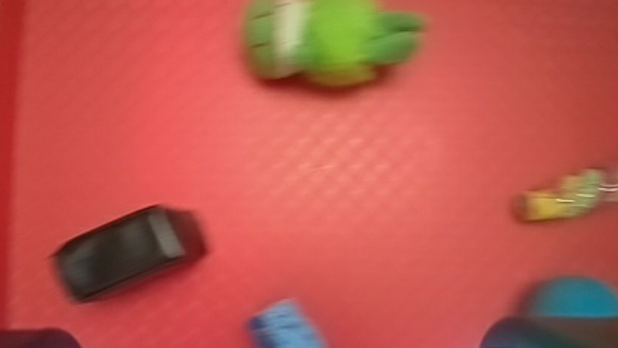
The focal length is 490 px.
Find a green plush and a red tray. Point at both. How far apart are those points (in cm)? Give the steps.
Green plush: at (330, 36), depth: about 20.1 cm
Red tray: at (360, 202), depth: about 22.8 cm
Offset across the image: about 7.1 cm
Depth offset = 22.8 - 20.1 = 2.7 cm
Total distance = sqrt(offset across the image^2 + depth offset^2) = sqrt(7.1^2 + 2.7^2) = 7.6 cm
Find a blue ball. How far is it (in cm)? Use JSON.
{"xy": [585, 297], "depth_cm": 19.4}
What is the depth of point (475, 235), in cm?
22.6
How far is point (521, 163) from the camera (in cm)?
23.0
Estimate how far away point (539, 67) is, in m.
0.235
